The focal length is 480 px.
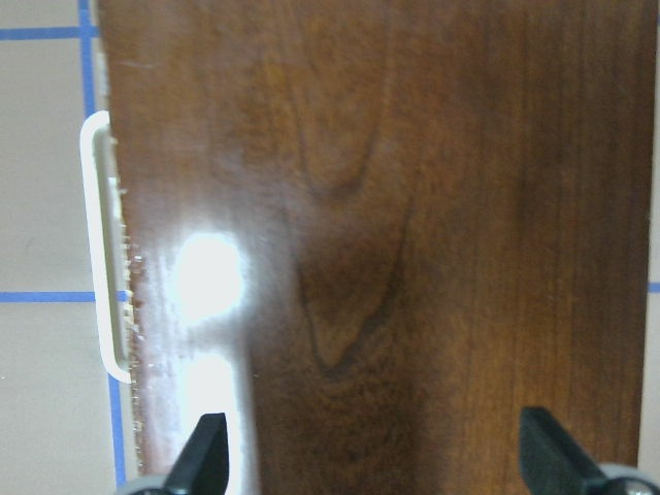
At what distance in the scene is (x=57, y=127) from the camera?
419 millimetres

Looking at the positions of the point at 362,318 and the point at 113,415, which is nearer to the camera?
the point at 362,318

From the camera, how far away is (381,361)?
221 mm

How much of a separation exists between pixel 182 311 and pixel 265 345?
4.1 cm

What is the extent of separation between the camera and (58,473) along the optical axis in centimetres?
47.9

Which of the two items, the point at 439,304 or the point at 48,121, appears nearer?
the point at 439,304

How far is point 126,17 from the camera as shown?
0.636 feet

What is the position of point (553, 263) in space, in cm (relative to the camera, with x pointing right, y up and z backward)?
(9.5, -0.7, -21.3)

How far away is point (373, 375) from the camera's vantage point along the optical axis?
223 millimetres

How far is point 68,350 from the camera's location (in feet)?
1.479

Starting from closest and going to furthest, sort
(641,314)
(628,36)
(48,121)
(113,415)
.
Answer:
(628,36)
(641,314)
(48,121)
(113,415)

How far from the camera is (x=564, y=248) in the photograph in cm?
21.1

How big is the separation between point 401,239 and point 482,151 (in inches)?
1.98

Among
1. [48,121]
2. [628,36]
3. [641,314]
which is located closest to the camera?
[628,36]

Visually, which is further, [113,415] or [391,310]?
[113,415]

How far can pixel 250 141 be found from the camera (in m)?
0.203

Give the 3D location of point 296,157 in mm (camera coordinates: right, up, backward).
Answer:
(-18, 38, -204)

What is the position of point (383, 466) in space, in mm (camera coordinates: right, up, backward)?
(21, -106, -232)

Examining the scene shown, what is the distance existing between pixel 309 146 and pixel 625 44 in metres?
0.136

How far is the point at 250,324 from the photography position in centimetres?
21.8

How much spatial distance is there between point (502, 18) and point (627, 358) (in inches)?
6.36

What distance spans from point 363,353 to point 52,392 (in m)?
0.384

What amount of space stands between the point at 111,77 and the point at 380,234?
129 mm
